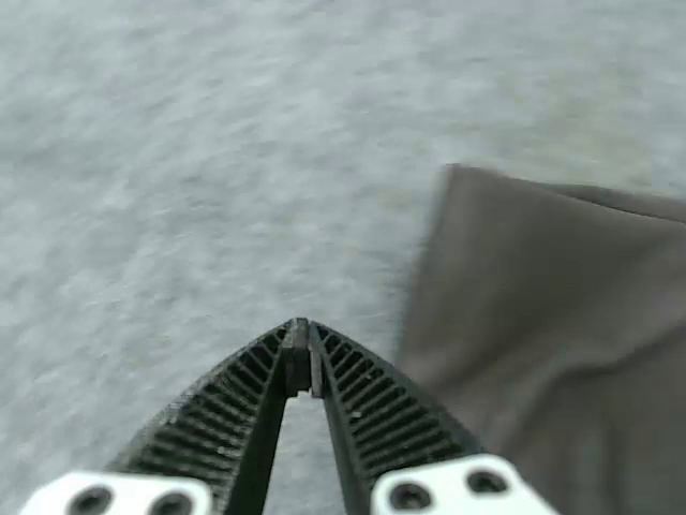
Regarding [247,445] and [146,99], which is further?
[146,99]

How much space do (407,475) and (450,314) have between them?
0.129 m

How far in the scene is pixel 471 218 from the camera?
0.654ft

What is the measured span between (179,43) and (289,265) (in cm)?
9.6

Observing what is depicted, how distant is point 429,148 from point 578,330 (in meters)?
0.096

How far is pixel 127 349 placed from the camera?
7.19 inches

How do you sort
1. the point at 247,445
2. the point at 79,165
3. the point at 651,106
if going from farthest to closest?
1. the point at 651,106
2. the point at 79,165
3. the point at 247,445

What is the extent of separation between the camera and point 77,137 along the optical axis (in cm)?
18.5

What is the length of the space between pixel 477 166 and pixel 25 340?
7.31 inches

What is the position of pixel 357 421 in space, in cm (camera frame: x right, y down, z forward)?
(0.5, 3.1, 9.1)

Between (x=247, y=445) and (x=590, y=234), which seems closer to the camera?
(x=247, y=445)

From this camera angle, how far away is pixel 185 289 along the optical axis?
0.186m

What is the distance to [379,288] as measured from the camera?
0.638 feet

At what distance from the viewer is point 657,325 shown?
0.205m

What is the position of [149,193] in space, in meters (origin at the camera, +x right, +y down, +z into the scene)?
(-0.070, -0.023, 0.187)

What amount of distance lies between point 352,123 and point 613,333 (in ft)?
0.452

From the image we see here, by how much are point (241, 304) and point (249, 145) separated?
0.203 feet

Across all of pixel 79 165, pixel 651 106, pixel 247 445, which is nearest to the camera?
pixel 247 445

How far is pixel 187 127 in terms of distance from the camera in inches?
7.45

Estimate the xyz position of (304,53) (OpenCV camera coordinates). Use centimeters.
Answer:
(-1.1, -7.9, 19.5)

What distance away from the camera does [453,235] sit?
0.650 feet

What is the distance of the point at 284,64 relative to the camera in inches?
7.62

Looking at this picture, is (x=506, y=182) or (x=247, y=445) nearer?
(x=247, y=445)
